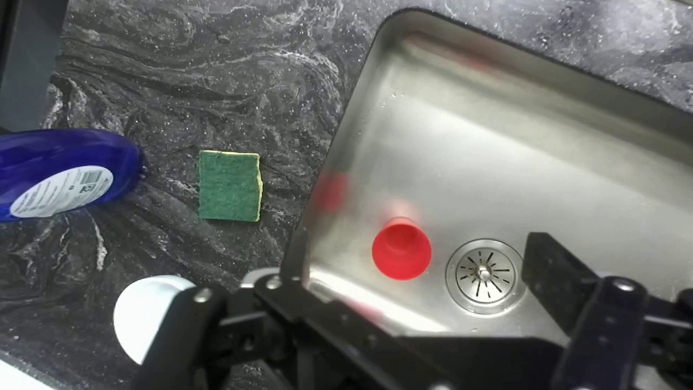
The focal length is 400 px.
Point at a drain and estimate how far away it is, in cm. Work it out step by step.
Pixel: (484, 283)
Endpoints: (480, 239), (489, 313)
Span in the image = √((489 − 480)² + (313 − 239)²) = 75 px
Physical span ≈ 11.5 cm
Depth = focal length × physical span ÷ span in the image = 400 × 11.5 ÷ 75 = 61.3 cm
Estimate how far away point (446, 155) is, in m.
0.569
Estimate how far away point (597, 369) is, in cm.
7.6
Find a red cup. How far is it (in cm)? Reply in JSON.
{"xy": [400, 249], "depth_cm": 59.6}
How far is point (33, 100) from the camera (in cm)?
63.2
